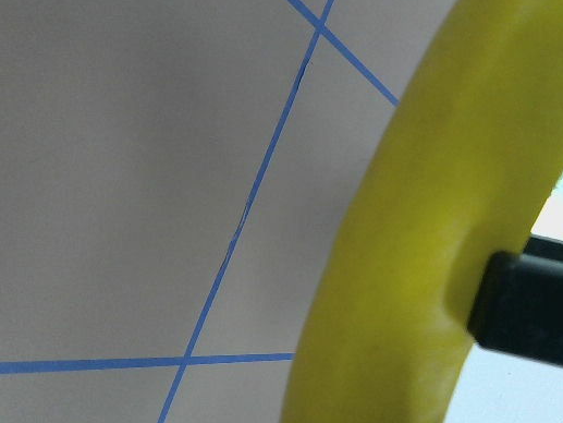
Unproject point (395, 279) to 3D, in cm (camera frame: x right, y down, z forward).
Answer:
(2.5, 1.5, 10.9)

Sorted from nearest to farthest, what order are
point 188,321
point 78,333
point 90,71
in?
point 90,71 < point 78,333 < point 188,321

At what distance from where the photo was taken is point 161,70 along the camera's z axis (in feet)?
1.405

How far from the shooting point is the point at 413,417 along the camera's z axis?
4.55 inches

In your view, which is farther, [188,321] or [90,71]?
[188,321]

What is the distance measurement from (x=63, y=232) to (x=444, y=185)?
36.9cm

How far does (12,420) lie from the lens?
428 mm

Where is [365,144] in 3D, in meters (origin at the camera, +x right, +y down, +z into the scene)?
(0.118, -0.094, 0.705)

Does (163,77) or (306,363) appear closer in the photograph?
(306,363)

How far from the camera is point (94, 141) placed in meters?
0.404

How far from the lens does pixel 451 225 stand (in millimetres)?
108

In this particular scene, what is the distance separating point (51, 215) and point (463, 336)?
1.171 feet

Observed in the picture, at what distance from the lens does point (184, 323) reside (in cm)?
54.6

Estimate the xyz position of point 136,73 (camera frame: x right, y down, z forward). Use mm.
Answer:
(-117, -112, 412)

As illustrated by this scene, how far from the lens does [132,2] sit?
0.390m

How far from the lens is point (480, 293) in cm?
11.3

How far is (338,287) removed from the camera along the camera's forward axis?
0.113m

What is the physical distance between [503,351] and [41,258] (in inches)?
14.81

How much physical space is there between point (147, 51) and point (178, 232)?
173 mm

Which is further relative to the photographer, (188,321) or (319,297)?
(188,321)

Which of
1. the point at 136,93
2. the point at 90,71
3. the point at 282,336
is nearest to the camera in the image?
the point at 90,71

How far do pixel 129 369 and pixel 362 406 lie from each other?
1.462 ft

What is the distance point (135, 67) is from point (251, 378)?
437mm
